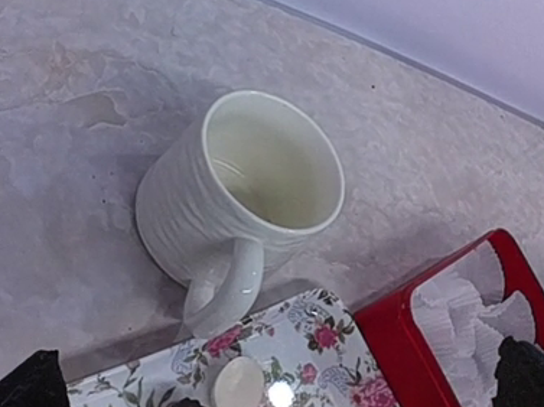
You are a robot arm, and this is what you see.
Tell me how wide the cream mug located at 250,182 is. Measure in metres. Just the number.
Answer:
0.085
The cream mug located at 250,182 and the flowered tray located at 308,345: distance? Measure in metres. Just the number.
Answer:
0.112
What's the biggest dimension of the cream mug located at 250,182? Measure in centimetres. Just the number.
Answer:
12.2
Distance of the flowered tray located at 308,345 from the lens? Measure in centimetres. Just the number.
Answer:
30.6
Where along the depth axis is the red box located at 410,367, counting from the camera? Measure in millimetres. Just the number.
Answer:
290
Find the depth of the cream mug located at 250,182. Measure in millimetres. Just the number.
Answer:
326
